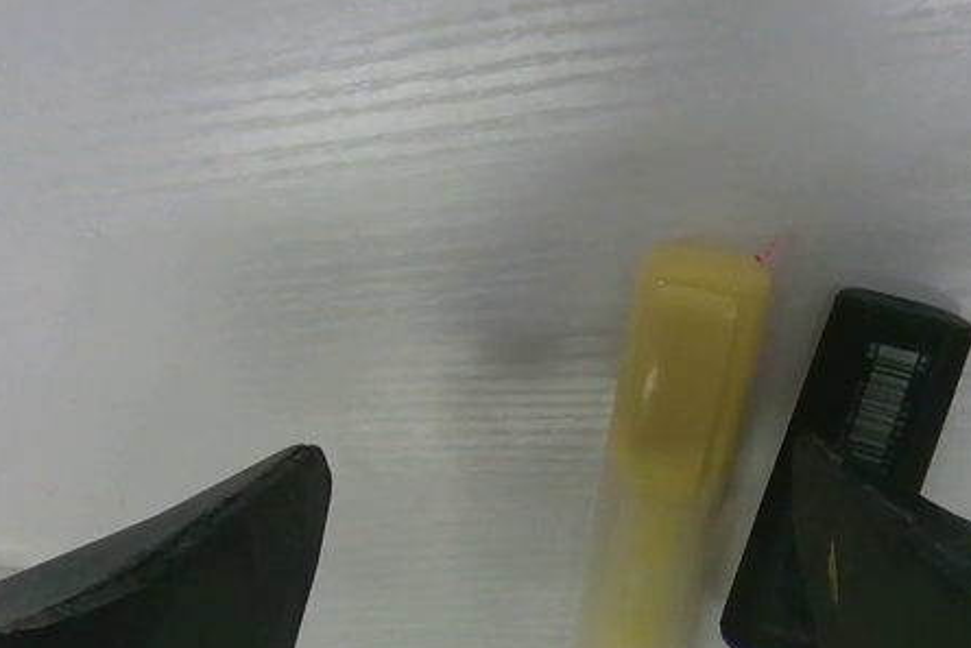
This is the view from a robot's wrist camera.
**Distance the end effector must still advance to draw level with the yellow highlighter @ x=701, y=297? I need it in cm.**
1.8

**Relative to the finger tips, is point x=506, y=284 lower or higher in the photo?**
higher

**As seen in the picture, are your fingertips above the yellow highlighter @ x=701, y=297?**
no

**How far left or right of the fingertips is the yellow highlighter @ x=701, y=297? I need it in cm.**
right 2.5

